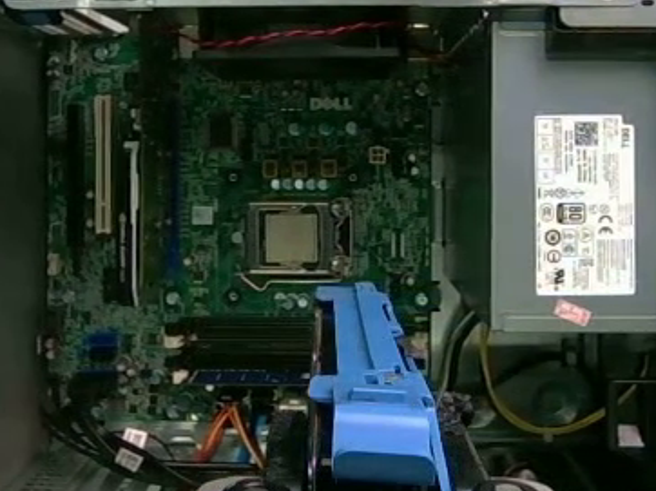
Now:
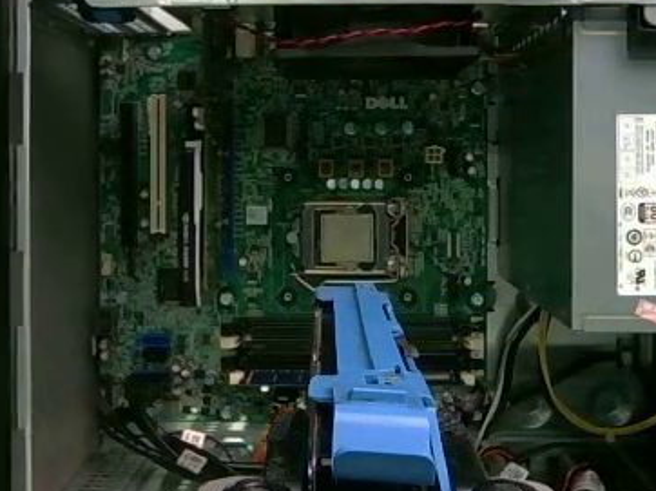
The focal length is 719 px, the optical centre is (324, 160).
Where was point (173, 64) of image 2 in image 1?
[119, 65]
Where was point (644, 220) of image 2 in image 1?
[562, 220]
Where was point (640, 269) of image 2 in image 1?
[559, 269]
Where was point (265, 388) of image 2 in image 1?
[210, 387]
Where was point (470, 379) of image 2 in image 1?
hidden
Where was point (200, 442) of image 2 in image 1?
[141, 441]
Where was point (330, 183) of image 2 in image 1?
[275, 184]
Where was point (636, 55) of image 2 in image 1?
[555, 56]
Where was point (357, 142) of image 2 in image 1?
[302, 142]
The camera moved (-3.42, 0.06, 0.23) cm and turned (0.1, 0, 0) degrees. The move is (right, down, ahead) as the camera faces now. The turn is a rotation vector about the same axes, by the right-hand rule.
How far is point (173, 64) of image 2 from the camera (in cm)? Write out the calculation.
Match in image 1: (119, 65)
Lens distortion: small
Corrected for the turn = (119, 65) rotated by (-0.1, 0, 0) degrees = (119, 66)
Shift in x = 119 − 173 = -54 px
Pixels from centre = 119 − 324 = -205 px
Depth = (focal length × move right − pixels from centre × move ahead) / shift = (719 × (-3.42) − (-205) × 0.23) / (-54) = (-2458.98 − (-47.15)) / (-54) = -2411.83 / (-54) = 44.7 cm
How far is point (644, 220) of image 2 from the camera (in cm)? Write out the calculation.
Match in image 1: (562, 220)
Lens distortion: small
Corrected for the turn = (562, 220) rotated by (-0.1, 0, 0) degrees = (562, 221)
Shift in x = 562 − 644 = -82 px
Pixels from centre = 562 − 324 = 238 px
Depth = (focal length × move right − pixels from centre × move ahead) / shift = (719 × (-3.42) − 238 × 0.23) / (-82) = (-2458.98 − 54.74) / (-82) = -2513.72 / (-82) = 30.7 cm
